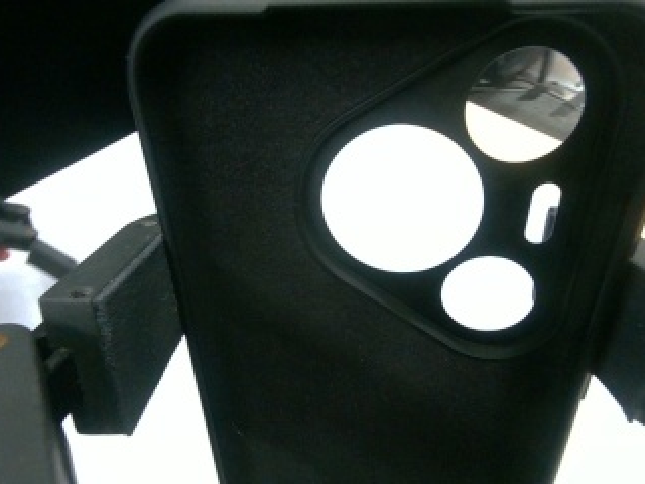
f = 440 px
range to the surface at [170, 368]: 34 centimeters
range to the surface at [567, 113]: 147 centimeters
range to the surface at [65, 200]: 49 centimeters
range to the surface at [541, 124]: 145 centimeters
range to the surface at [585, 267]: 7 centimeters
